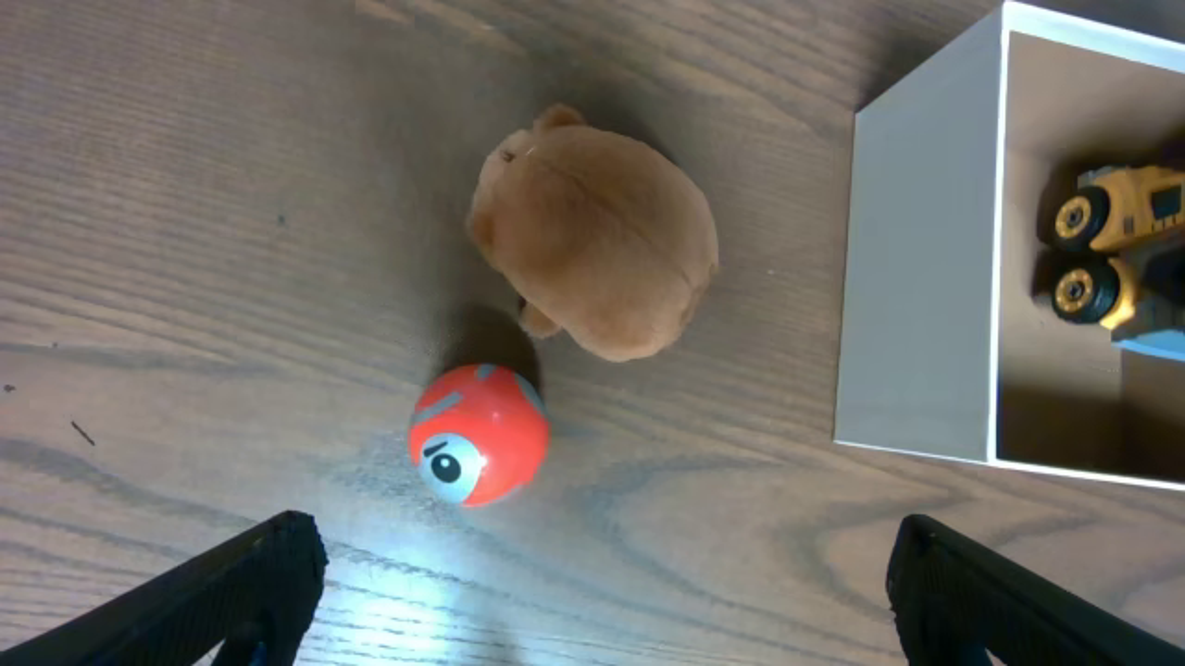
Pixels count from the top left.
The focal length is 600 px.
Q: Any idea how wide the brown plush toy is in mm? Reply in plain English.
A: The estimated width of the brown plush toy is 102 mm.
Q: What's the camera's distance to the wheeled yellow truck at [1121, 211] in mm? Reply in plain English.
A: Measured from the camera, the wheeled yellow truck at [1121, 211] is 298 mm away.
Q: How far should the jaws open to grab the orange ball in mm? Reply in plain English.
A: The orange ball measures 56 mm across.
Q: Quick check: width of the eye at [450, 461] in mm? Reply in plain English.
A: The eye at [450, 461] is roughly 23 mm across.
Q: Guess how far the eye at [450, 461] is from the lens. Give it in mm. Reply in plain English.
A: The eye at [450, 461] appears at a camera distance of 229 mm.
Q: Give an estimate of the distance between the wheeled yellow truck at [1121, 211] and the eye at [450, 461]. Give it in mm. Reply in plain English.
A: The estimated distance from the eye at [450, 461] to the wheeled yellow truck at [1121, 211] is 344 mm.
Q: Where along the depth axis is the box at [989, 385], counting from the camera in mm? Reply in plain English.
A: The range from the camera to the box at [989, 385] is 216 mm.
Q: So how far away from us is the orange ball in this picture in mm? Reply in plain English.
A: The distance between the lens and the orange ball is 231 mm.
